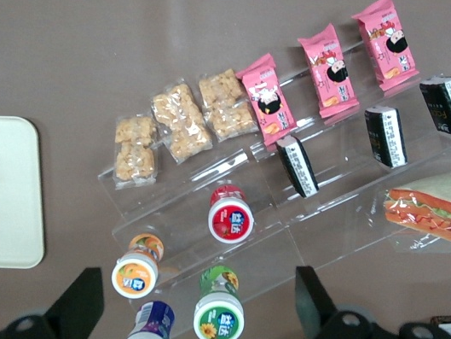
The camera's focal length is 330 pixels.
Operator: How far forward until the jaws are level with the sandwich at (447, 207)?
Robot: about 7.4 inches
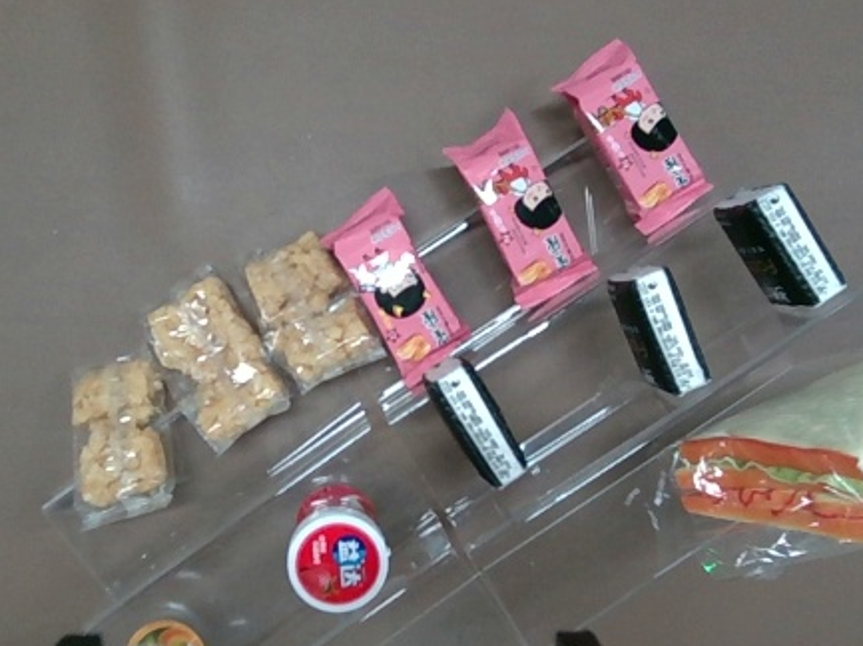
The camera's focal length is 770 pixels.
Operator: How far forward until the jaws are level with the sandwich at (830, 459)?
Robot: about 7.8 inches
